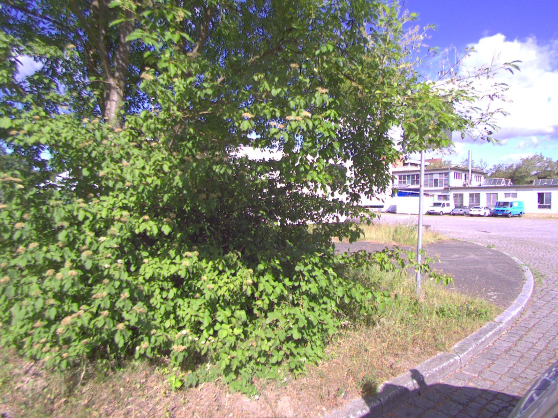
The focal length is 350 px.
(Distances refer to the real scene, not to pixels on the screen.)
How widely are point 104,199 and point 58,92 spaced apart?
145cm

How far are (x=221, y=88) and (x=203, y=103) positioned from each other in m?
0.61

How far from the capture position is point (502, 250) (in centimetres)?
1112

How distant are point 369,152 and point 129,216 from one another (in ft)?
6.85

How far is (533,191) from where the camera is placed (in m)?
47.9

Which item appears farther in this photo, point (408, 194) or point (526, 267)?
point (408, 194)

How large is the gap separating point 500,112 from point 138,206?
2837 millimetres

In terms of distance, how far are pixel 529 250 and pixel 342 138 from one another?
12137 millimetres

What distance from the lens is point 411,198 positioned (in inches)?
2136

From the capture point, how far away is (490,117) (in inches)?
109

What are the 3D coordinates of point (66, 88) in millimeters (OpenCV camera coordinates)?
(-1935, -1056, 3108)

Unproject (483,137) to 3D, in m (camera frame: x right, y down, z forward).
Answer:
(1.72, -0.58, 2.93)

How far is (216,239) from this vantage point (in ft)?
12.1

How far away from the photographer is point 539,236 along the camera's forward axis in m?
17.7

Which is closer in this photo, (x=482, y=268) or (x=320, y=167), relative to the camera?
(x=320, y=167)

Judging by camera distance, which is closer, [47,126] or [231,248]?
[47,126]

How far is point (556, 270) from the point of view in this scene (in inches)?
320

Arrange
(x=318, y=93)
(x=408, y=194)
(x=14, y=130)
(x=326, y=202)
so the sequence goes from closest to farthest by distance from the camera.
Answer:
1. (x=318, y=93)
2. (x=14, y=130)
3. (x=326, y=202)
4. (x=408, y=194)

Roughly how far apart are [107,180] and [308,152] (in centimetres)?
134

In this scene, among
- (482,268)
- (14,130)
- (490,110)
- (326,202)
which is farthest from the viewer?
(482,268)

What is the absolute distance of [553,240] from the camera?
15849 millimetres

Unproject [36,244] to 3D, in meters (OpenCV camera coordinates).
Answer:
(-1.54, 0.21, 2.17)

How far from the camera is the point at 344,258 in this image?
25.3 ft
